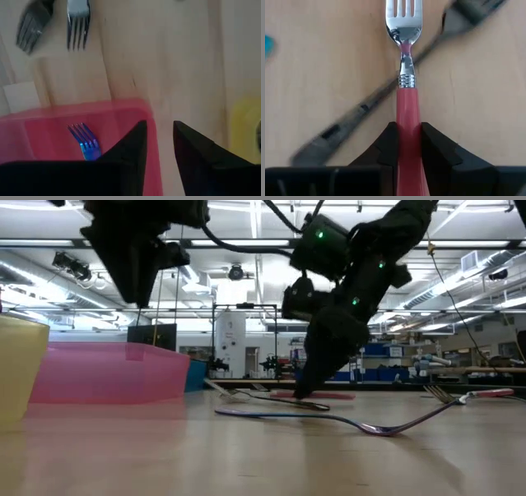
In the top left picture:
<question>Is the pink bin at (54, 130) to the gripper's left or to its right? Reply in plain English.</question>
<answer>Pretty sure it's left.</answer>
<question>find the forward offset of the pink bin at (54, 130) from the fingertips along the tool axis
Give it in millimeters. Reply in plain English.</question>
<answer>Roughly 106 mm.</answer>
